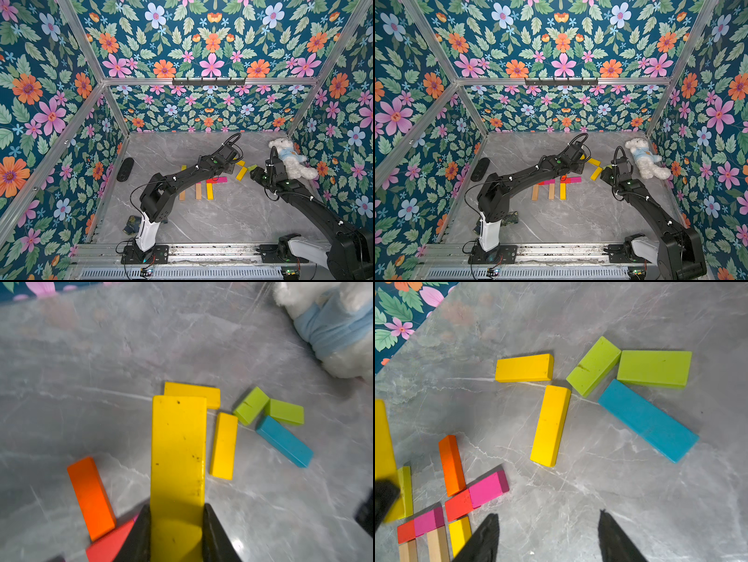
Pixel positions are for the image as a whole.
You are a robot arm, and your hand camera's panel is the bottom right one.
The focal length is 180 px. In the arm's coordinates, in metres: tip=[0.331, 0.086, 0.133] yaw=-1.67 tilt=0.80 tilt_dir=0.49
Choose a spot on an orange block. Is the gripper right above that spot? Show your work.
Orange block: pixel (451, 465)
Spot straight below the gripper: (598, 488)
Error right in the picture ≈ -0.232 m
Error up in the picture ≈ 0.016 m
Picture right, in the arm's axes = (cos(yaw), sin(yaw)) = (cos(-1.67), sin(-1.67)) = (-0.099, -0.995)
Picture up, in the arm's axes = (-sin(yaw), cos(yaw)) = (0.995, -0.099)
Move = error right * picture right + error up * picture up = -0.232 * (-0.099, -0.995) + 0.016 * (0.995, -0.099) = (0.039, 0.229) m
Target = tip + move = (0.331, 0.086) + (0.039, 0.229) = (0.370, 0.315) m
Distance to move = sqrt(0.039^2 + 0.229^2) = 0.232 m
Lined up (within 0.02 m)? 0.232 >= 0.02, so no
